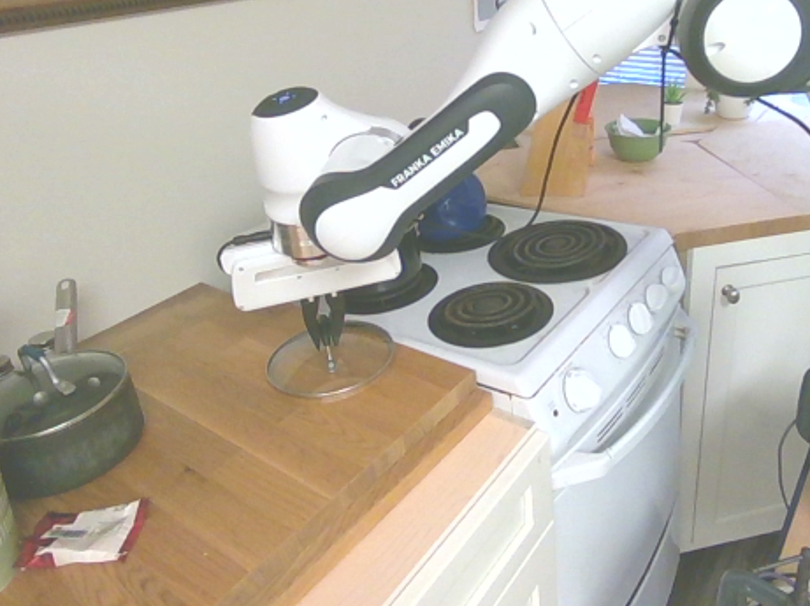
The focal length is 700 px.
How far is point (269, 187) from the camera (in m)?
0.733
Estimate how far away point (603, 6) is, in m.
0.584
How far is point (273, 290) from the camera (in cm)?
82.0
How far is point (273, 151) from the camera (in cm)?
70.6
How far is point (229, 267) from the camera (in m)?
0.793
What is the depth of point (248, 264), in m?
0.789
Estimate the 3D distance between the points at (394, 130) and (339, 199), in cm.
12.8
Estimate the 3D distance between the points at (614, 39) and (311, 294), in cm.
47.0
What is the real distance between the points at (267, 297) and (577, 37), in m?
0.473
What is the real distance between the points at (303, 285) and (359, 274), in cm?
6.7
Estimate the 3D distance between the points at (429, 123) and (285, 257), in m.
0.283
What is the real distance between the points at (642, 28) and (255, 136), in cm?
39.3
